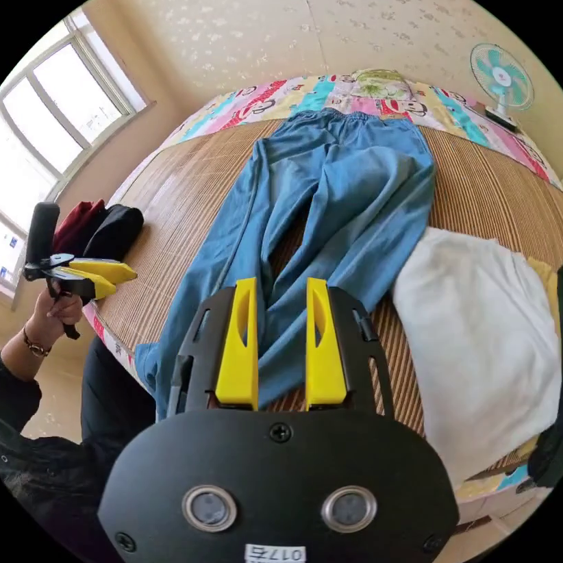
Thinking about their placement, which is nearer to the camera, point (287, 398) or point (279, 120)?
point (287, 398)

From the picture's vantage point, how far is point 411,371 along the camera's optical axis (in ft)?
0.521

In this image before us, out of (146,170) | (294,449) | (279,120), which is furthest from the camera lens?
(146,170)

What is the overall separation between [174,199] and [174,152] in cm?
39.7

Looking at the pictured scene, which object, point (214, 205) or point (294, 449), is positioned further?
point (214, 205)

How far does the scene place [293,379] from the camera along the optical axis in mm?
168

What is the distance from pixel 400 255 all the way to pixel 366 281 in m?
0.046

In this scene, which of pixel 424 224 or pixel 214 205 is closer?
pixel 424 224

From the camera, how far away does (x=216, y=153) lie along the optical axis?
0.467 m

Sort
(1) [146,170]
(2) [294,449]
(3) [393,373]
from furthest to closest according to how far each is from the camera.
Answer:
(1) [146,170] > (3) [393,373] > (2) [294,449]

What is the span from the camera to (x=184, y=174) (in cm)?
46.9

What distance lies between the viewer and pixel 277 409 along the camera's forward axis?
17.2 cm

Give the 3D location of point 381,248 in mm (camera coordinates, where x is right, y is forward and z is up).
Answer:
(105, 182, 34)

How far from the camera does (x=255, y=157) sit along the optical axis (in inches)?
14.21

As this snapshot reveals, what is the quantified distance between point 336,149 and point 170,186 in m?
0.458

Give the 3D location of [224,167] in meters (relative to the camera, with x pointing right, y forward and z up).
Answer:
(-0.139, 0.412, 0.281)

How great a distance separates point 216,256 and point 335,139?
1.179ft

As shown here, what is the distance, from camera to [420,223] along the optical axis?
174 mm

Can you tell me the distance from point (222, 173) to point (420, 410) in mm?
548

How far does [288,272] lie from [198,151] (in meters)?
0.591

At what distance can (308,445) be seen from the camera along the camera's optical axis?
4.1cm

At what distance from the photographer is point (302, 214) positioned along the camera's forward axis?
0.270m

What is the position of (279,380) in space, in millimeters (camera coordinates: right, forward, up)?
(-2, 169, -95)
